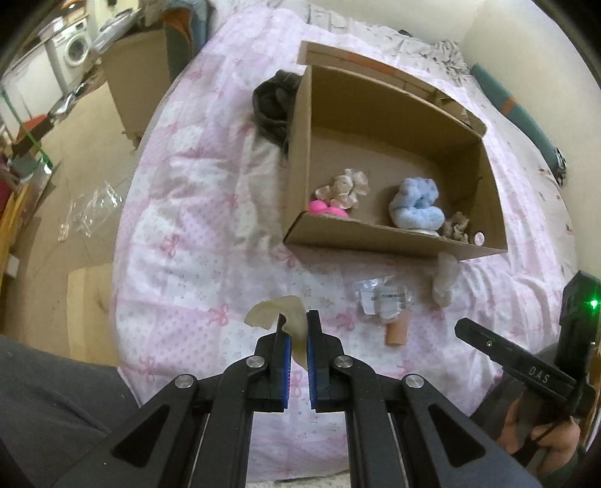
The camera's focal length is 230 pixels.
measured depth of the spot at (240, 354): 0.183 meters.
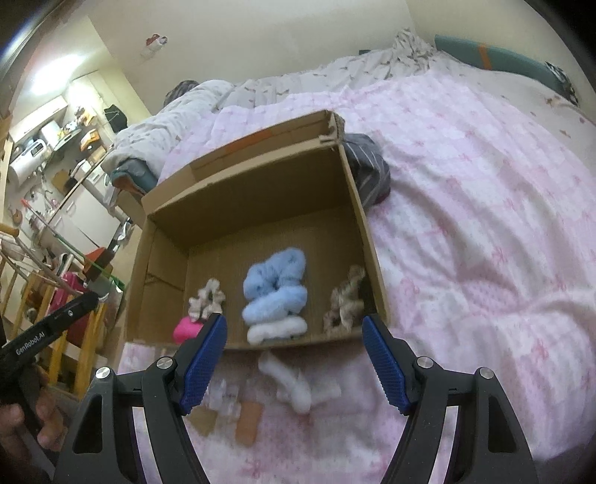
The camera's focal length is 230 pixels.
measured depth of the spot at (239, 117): 0.722 meters.
